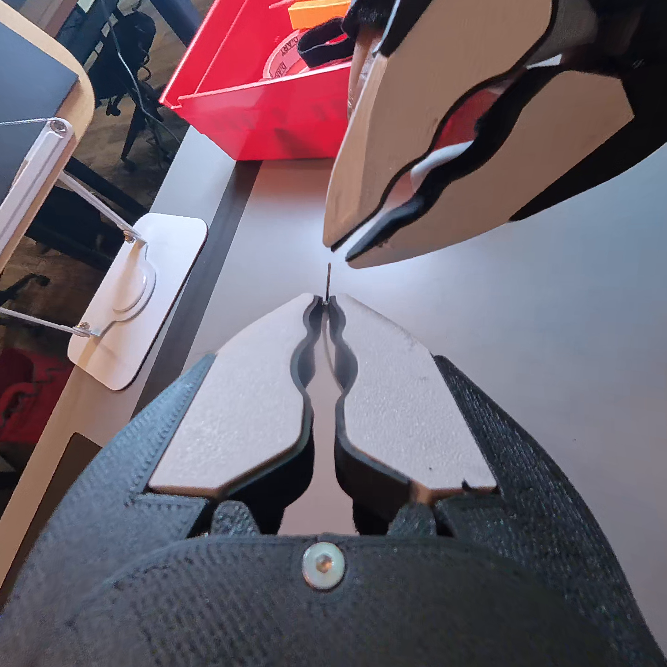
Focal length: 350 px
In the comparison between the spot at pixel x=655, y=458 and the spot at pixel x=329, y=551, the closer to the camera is the spot at pixel x=329, y=551.
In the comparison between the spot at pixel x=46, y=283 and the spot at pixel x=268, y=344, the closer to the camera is the spot at pixel x=268, y=344.
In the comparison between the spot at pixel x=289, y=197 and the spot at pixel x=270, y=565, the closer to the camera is the spot at pixel x=270, y=565.
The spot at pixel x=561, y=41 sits 10.0 cm from the camera.
